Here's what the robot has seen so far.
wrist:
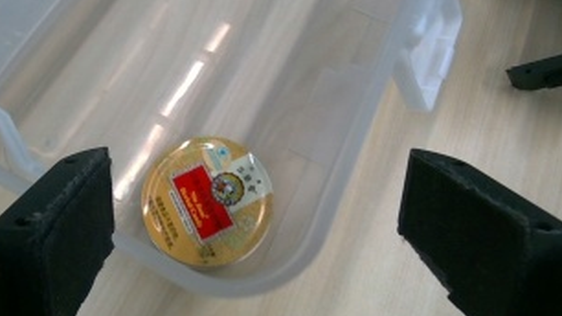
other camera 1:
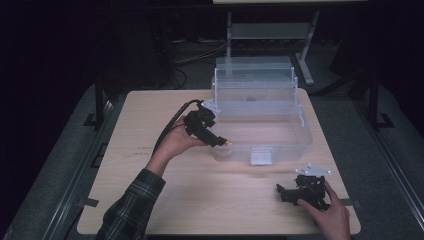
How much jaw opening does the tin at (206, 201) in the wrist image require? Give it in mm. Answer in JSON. {"result_mm": 69}
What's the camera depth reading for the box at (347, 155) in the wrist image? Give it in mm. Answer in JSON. {"result_mm": 251}
